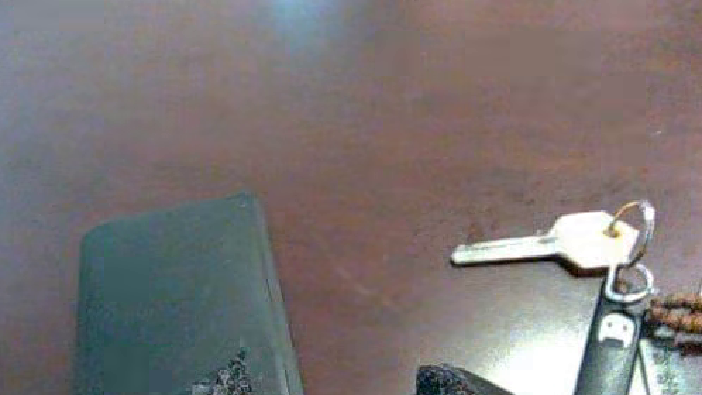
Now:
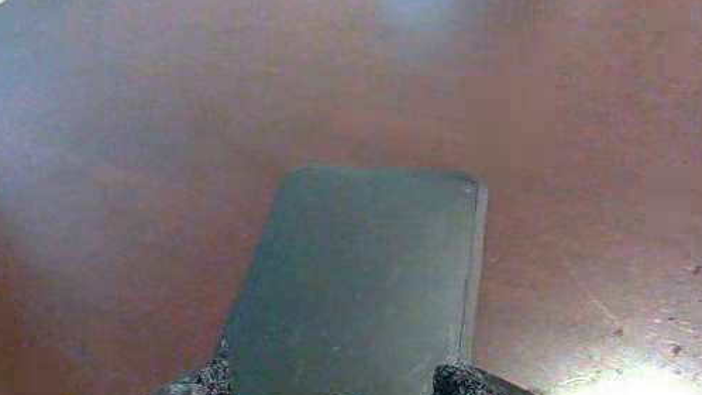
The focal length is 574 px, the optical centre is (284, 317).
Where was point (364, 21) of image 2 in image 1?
[171, 52]
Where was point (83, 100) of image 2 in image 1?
out of view
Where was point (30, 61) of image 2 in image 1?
out of view
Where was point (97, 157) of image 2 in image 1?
out of view
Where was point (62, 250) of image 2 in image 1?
out of view
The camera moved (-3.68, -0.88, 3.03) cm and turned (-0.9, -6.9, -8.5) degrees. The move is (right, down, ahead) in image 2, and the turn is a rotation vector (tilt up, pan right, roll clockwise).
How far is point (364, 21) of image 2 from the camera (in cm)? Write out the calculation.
In image 1: (171, 52)
Lens distortion: small
Corrected for the turn = (171, 52) rotated by (0.9, 6.9, 8.5) degrees = (281, 36)
Disparity in x = 281 - 364 = -83 px
Pixels from centre = 281 - 284 = -3 px
Depth = (focal length * move right - pixels from centre * move ahead) / disparity = (574 * (-3.68) - (-3) * 3.03) / (-83) = (-2112.32 - (-9.09)) / (-83) = -2103.23 / (-83) = 25.3 cm
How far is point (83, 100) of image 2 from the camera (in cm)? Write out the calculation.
In image 1: out of view, so can't triangulate
Estimated depth ~ 25.2 cm
